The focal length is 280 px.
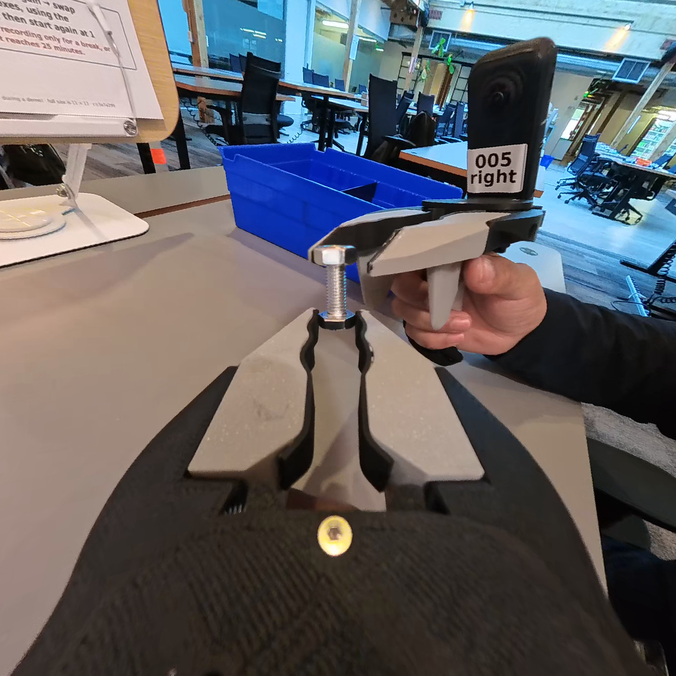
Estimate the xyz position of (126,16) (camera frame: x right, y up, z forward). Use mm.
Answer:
(-203, 308, 272)

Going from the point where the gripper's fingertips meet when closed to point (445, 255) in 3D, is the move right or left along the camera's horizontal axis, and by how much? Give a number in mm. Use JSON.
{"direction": "right", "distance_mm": 48}

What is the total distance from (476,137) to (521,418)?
224 mm

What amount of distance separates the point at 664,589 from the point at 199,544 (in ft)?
1.37

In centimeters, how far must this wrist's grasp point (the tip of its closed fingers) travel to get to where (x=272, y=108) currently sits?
339.4

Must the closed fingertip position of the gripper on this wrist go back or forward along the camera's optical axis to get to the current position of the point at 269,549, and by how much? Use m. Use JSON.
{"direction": "back", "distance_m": 0.105}

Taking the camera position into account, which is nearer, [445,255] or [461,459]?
[461,459]

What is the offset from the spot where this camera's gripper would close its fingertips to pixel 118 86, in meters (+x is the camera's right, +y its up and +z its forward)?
(-0.217, 0.234, 0.128)

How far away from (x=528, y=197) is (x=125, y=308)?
13.70 inches

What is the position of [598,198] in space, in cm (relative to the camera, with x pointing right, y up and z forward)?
(454.8, 244.5, 495.4)

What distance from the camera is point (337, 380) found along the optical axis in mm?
245

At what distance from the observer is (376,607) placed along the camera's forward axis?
0.04m

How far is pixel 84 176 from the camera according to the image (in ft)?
7.94

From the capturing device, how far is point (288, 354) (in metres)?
0.10

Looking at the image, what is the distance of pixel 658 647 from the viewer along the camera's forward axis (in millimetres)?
196

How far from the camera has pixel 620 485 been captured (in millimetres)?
382

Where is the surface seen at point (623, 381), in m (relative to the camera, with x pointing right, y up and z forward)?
(0.243, -0.037, 0.241)

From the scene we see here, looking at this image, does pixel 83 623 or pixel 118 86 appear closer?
pixel 83 623

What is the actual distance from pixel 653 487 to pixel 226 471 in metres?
0.59

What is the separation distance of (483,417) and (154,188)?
0.62 metres

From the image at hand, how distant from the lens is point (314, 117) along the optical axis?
4.50m

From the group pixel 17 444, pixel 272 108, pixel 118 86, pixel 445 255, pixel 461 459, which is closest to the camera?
pixel 461 459

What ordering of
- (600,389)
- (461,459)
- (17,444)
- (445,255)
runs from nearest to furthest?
(461,459) < (445,255) < (17,444) < (600,389)

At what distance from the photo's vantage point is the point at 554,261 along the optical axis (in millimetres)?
560

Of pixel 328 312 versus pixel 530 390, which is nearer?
pixel 328 312

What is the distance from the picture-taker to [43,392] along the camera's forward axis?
0.19 metres

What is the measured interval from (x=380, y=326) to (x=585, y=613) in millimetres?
89
